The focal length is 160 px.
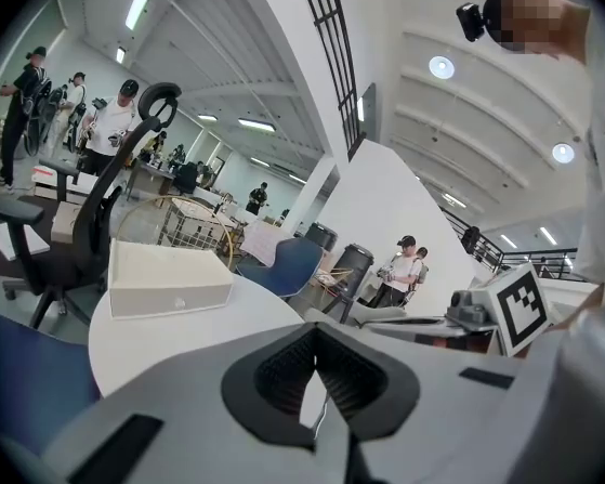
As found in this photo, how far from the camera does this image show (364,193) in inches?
133.30

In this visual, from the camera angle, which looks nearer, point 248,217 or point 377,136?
point 248,217

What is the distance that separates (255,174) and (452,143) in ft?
21.510

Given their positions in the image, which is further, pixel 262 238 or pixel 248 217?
pixel 248 217

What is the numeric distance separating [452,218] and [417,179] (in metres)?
2.713

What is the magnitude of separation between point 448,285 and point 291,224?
3547mm

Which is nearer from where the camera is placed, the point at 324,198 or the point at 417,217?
the point at 417,217

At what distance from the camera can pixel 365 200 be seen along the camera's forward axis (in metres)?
3.362

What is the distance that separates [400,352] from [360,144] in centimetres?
447.5

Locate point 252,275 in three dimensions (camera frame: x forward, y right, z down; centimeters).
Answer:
(115.5, -36.3, 24.3)

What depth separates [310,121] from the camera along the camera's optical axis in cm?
260.4

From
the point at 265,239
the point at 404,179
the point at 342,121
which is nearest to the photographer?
the point at 265,239

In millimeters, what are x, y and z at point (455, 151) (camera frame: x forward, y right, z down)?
(3622, 4892, -3006)

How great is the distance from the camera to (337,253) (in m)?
3.412

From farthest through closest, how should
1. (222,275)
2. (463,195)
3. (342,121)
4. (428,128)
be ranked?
(463,195)
(428,128)
(342,121)
(222,275)

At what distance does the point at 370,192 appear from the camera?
334.0 cm

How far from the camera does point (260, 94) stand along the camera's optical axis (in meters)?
2.253

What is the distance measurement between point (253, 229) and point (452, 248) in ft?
12.630

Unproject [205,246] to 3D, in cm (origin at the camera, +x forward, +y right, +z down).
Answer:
(197.5, -126.7, 5.5)

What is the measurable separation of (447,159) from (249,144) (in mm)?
6652

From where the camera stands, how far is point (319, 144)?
3267 millimetres

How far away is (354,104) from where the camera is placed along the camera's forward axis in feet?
8.807

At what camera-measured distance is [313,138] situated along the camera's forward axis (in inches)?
123.50
